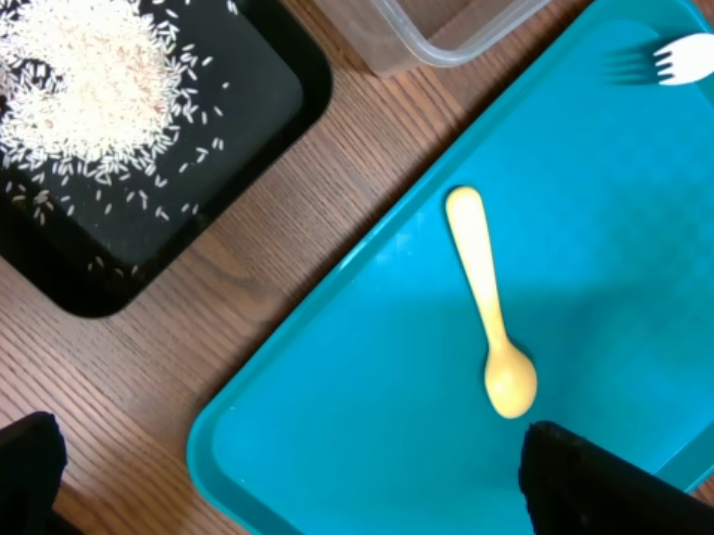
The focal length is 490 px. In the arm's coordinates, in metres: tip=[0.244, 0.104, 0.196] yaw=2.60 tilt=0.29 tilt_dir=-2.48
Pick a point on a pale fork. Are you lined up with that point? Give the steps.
Pale fork: pixel (698, 52)
Where the gripper would land: (256, 262)
Error right in the picture: about 0.247 m
Error up in the picture: about 0.124 m
Picture right, in the arm's axes = (cos(yaw), sin(yaw)) = (cos(2.60), sin(2.60)) = (-0.857, 0.516)
Picture up, in the arm's axes = (-sin(yaw), cos(yaw)) = (-0.516, -0.857)
Move = error right * picture right + error up * picture up = 0.247 * (-0.857, 0.516) + 0.124 * (-0.516, -0.857) = (-0.276, 0.021) m
New position = tip + move = (0.244, 0.104) + (-0.276, 0.021) = (-0.032, 0.125) m
Length of the move = sqrt((-0.276)^2 + 0.021^2) = 0.277 m
Lined up (within 0.02 m)? 0.277 >= 0.02, so no
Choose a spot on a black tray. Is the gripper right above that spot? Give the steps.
Black tray: pixel (270, 63)
Where the gripper would land: (256, 262)
Error right in the picture: about 0.007 m
Error up in the picture: about 0.114 m
Picture right, in the arm's axes = (cos(yaw), sin(yaw)) = (cos(2.60), sin(2.60)) = (-0.857, 0.516)
Picture up, in the arm's axes = (-sin(yaw), cos(yaw)) = (-0.516, -0.857)
Move = error right * picture right + error up * picture up = 0.007 * (-0.857, 0.516) + 0.114 * (-0.516, -0.857) = (-0.065, -0.094) m
New position = tip + move = (0.244, 0.104) + (-0.065, -0.094) = (0.179, 0.010) m
Length of the move = sqrt((-0.065)^2 + (-0.094)^2) = 0.114 m
Lined up (within 0.02 m)? 0.114 >= 0.02, so no
